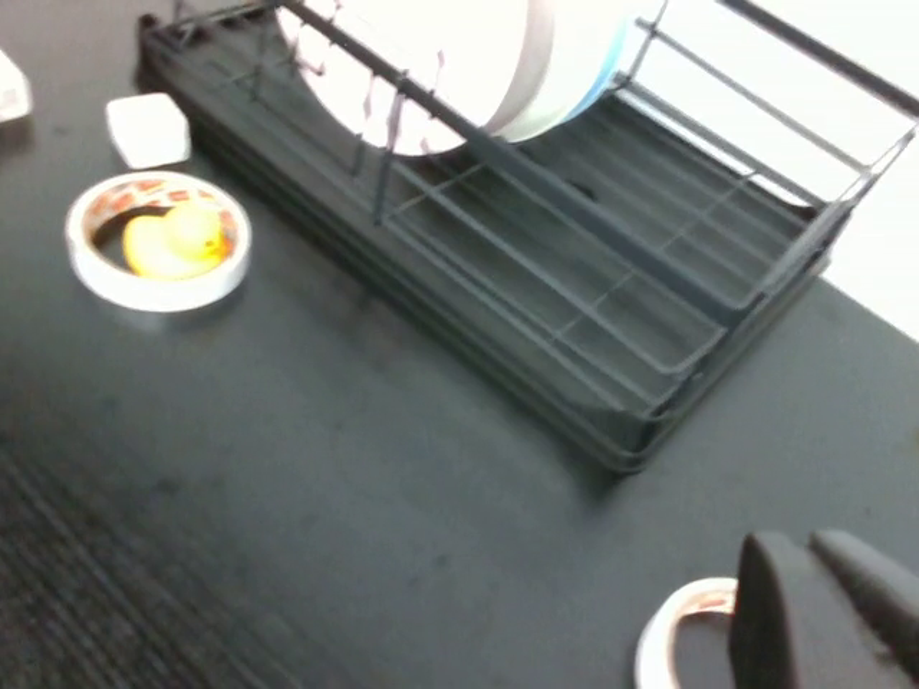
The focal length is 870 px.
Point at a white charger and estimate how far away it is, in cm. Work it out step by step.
Location: (148, 128)
Edge pixels: (111, 137), (187, 123)
Size in pixels = √((187 − 111)² + (137 − 123)²) = 77 px
Real size ≈ 4.5 cm
Distance = focal length × real size ÷ size in pixels = 870 × 4.5 ÷ 77 = 50.8 cm
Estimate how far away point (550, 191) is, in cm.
41.9
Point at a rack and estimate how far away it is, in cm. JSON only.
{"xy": [595, 261], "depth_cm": 56.5}
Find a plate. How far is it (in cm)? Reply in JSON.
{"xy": [457, 49], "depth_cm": 55.2}
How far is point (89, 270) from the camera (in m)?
0.457
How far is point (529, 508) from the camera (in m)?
0.445
